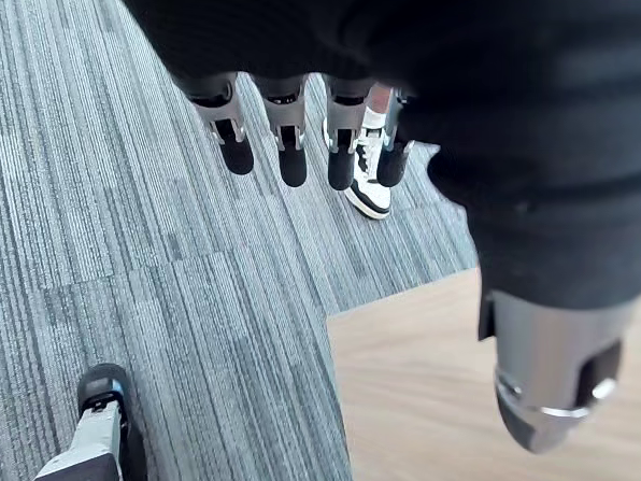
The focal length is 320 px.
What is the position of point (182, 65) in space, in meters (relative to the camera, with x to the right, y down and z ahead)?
(-0.028, -0.036, 0.068)

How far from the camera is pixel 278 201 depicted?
26.37 inches

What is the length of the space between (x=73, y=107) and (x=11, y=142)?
0.11 m

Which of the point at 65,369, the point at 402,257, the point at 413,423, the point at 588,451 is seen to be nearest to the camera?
the point at 588,451

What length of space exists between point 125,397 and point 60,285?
0.18 m

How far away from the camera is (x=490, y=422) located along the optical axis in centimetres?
28.8

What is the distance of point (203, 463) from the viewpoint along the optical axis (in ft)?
1.53

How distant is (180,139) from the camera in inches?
24.46

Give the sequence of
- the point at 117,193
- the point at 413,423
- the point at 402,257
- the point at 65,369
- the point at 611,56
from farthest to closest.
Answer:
1. the point at 402,257
2. the point at 117,193
3. the point at 65,369
4. the point at 413,423
5. the point at 611,56

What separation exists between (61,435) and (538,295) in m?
0.57

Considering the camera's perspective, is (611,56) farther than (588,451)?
No

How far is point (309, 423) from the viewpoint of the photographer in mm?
545

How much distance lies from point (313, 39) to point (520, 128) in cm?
3.7

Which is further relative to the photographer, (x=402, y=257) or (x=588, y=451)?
(x=402, y=257)

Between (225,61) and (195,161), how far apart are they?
1.979 ft

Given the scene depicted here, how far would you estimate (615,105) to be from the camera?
35 mm

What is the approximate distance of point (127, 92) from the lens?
0.61m

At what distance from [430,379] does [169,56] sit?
0.37 meters

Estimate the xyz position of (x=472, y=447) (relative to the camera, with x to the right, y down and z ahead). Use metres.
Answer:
(0.145, 0.196, 0.305)

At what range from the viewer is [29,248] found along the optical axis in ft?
1.55

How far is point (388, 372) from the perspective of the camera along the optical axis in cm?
40.9

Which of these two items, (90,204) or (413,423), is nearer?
(413,423)

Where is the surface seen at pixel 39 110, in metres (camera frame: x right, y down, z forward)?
(-0.452, -0.210, 0.539)
